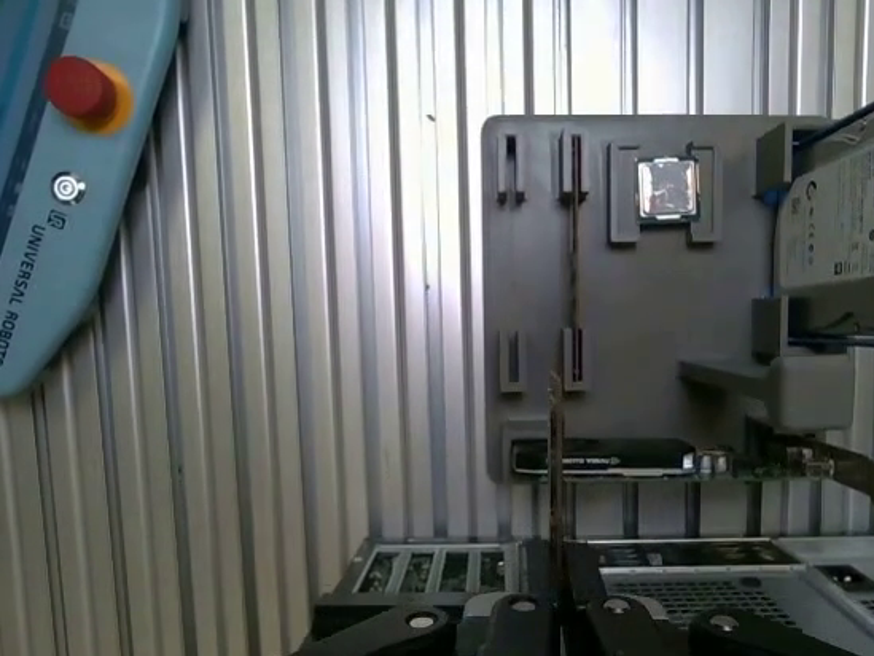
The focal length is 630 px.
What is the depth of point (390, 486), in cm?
38.6
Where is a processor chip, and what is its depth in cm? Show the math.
Pixel: (667, 190)
Endpoints: (667, 158), (667, 220)
Apparent size = 220 − 158 = 62 px
Physical size ≈ 3.4 cm
Depth = focal length × physical size / apparent size = 630 × 3.4 / 62 = 34.5 cm
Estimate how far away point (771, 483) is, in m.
0.394
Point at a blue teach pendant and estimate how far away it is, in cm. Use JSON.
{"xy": [64, 177], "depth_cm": 32.8}
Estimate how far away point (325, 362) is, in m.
0.377
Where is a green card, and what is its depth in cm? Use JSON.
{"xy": [637, 459], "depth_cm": 30.8}
